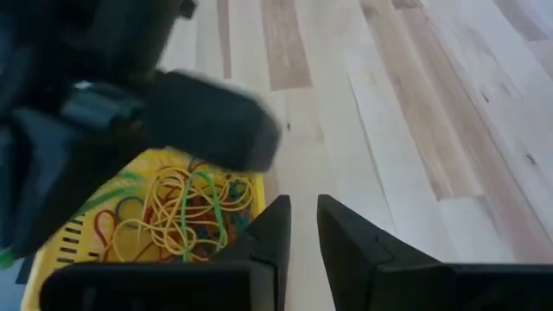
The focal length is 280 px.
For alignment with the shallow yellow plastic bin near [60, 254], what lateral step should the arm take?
6.4in left
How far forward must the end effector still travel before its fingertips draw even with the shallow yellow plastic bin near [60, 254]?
2.4in
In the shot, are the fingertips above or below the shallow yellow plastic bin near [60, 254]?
above
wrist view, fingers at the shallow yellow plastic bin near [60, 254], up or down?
down
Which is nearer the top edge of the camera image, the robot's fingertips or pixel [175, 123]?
pixel [175, 123]
